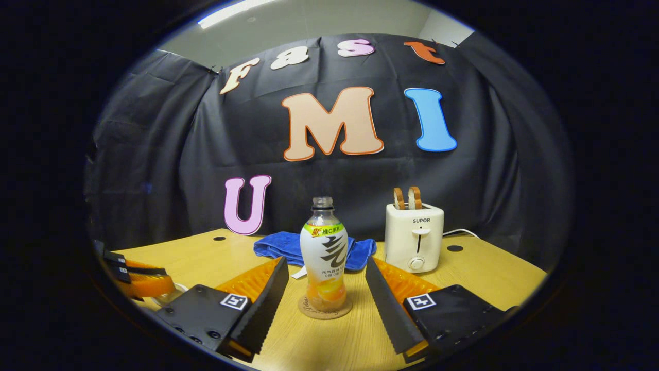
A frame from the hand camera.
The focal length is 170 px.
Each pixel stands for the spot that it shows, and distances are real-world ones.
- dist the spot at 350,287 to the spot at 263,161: 619 mm
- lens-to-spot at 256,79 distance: 663 mm
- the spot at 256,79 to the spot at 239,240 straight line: 955 mm
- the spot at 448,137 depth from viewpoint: 453 mm
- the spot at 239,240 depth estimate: 579 mm
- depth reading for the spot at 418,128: 487 mm
